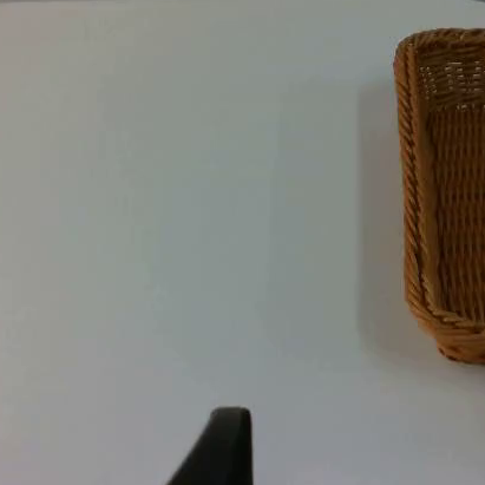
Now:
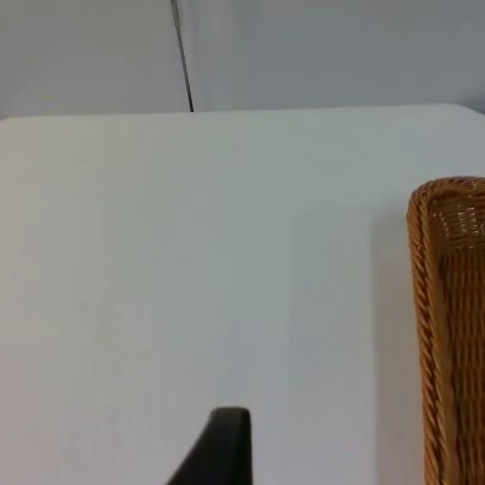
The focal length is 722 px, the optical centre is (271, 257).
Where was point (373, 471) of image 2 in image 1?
[355, 295]
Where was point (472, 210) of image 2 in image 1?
[459, 65]
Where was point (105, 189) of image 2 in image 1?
[92, 62]
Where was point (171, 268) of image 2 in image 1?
[157, 128]
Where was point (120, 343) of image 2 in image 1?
[104, 190]
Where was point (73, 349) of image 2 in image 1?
[57, 195]
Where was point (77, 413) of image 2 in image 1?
[59, 248]
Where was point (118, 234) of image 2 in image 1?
[104, 99]
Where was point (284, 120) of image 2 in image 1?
[274, 6]
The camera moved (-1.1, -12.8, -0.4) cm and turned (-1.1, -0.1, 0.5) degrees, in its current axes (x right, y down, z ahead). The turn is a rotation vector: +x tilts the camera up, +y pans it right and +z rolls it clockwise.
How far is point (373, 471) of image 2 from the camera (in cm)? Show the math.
In image 1: (355, 295)
Lens distortion: small
Without the rotation = (355, 295) rotated by (1.1, 0.1, -0.5) degrees = (356, 280)
Parallax in y = 280 - 471 = -191 px
Pixels from centre = 280 - 257 = 23 px
Depth = (focal length * move down - pixels from centre * move ahead) / parallax = (722 * (-12.8) - 23 * (-0.4)) / (-191) = (-9241.6 - (-9.2)) / (-191) = -9232.4 / (-191) = 48.3 cm
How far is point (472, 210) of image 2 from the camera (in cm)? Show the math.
In image 1: (459, 65)
Lens distortion: small
Without the rotation = (459, 65) rotated by (1.1, 0.1, -0.5) degrees = (460, 48)
Parallax in y = 48 - 210 = -162 px
Pixels from centre = 48 - 257 = -209 px
Depth = (focal length * move down - pixels from centre * move ahead) / parallax = (722 * (-12.8) - (-209) * (-0.4)) / (-162) = (-9241.6 - 83.6) / (-162) = -9325.2 / (-162) = 57.6 cm
